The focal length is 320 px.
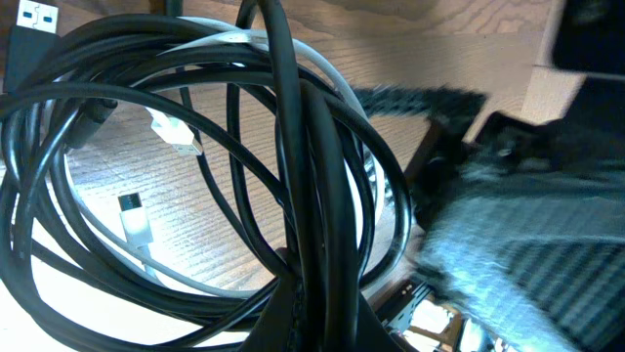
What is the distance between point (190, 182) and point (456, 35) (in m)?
0.368

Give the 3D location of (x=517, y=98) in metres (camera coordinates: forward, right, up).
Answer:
(0.685, 0.441, 0.171)

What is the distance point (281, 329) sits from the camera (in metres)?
0.063

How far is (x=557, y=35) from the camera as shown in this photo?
0.367ft

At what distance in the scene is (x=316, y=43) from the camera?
23.8 centimetres

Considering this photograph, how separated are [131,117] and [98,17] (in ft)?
0.157

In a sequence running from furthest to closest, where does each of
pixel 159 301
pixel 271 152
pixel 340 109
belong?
pixel 271 152 > pixel 159 301 > pixel 340 109

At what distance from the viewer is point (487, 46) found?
476 mm

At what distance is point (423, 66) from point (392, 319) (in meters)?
0.354

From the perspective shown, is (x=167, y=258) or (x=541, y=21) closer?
(x=167, y=258)

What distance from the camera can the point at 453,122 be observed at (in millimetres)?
137

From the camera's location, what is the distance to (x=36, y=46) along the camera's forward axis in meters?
0.131

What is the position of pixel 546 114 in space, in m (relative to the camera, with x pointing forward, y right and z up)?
(0.740, 0.546, 0.146)

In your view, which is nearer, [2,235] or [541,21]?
[2,235]

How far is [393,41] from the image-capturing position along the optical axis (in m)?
0.305

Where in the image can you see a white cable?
(138, 230)

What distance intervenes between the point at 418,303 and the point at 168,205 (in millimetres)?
446

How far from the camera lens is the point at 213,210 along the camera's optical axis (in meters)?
0.221
